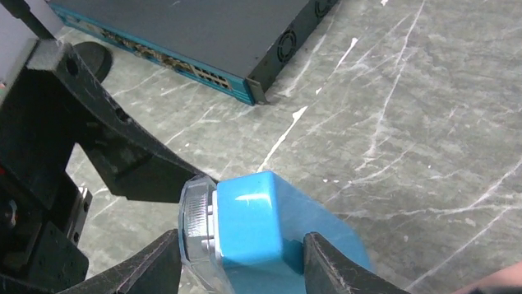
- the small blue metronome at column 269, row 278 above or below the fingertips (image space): Below
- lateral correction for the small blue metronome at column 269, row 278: Right
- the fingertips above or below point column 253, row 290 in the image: Above
